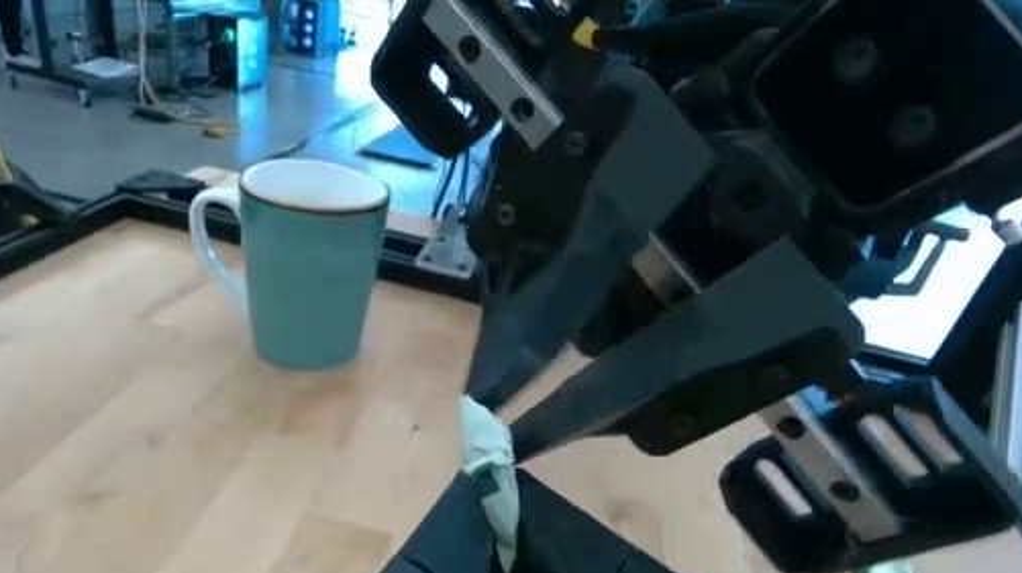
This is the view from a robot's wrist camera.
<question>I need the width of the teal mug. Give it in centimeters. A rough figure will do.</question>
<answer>Approx. 13 cm.</answer>
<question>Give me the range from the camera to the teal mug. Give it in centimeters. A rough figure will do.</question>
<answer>Approx. 39 cm.</answer>
